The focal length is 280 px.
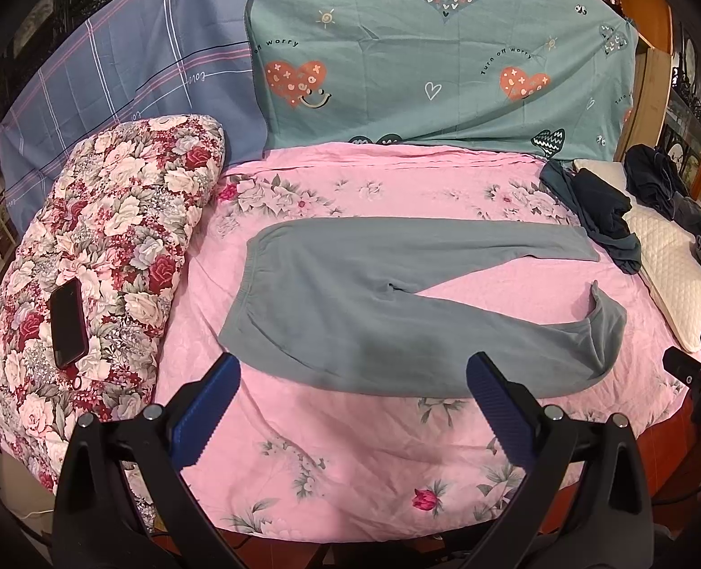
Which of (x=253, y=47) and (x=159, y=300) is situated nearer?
(x=159, y=300)

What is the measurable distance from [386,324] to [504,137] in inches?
25.71

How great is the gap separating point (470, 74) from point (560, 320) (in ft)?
1.956

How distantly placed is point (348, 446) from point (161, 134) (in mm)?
683

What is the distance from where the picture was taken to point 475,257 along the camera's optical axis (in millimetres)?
443

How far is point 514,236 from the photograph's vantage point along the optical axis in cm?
46.7

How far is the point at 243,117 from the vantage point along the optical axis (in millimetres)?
558

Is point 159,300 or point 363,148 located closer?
point 159,300

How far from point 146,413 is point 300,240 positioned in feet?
1.368

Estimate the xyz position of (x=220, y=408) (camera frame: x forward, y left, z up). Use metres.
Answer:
(0.090, 0.050, -0.048)

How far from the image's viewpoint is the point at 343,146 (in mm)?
595

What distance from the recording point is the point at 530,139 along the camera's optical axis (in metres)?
0.602

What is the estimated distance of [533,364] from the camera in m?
0.314

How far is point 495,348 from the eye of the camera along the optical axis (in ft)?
1.108

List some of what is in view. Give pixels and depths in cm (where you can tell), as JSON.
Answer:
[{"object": "bed", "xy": [352, 484], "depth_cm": 24.6}, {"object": "phone", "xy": [68, 322]}, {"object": "rolled floral quilt", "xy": [104, 241]}]

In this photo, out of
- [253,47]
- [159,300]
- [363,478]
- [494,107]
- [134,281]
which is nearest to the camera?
[363,478]

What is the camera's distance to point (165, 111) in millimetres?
512

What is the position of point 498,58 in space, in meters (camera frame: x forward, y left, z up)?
(0.443, -0.371, 0.562)
